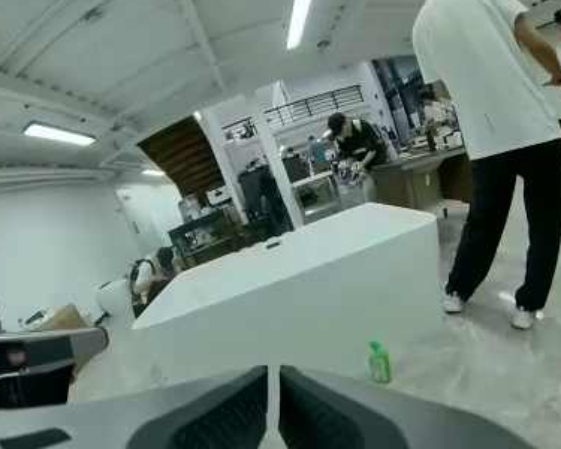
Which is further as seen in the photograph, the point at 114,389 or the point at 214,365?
the point at 114,389

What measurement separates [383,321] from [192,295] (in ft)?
3.87

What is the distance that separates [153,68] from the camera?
2508mm

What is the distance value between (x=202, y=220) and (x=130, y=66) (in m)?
2.40

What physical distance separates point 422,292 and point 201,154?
4.82 meters

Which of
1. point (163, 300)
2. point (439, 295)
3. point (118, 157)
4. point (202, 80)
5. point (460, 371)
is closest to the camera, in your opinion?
point (460, 371)

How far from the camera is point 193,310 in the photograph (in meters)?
0.84

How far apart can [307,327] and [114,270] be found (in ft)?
15.59

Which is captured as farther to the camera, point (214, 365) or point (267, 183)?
point (267, 183)

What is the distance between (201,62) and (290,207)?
2669 mm

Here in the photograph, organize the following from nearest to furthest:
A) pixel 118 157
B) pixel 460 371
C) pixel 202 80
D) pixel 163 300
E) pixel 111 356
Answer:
1. pixel 460 371
2. pixel 163 300
3. pixel 111 356
4. pixel 202 80
5. pixel 118 157

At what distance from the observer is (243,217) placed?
422.2cm

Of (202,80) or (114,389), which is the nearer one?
(114,389)

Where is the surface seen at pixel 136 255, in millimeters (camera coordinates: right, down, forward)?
(-3445, 664, 4825)

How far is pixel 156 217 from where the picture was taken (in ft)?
19.04

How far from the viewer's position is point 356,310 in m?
0.89

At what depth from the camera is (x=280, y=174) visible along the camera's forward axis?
12.772ft

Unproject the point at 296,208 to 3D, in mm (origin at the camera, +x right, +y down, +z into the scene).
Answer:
(291, -280, 4014)

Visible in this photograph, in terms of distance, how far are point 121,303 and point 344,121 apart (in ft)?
14.18

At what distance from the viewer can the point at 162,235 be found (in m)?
5.76

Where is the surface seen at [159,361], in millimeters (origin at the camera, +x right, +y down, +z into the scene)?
(-586, 646, 881)

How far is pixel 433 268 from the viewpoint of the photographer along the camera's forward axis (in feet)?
2.91

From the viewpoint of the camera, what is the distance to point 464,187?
1829mm
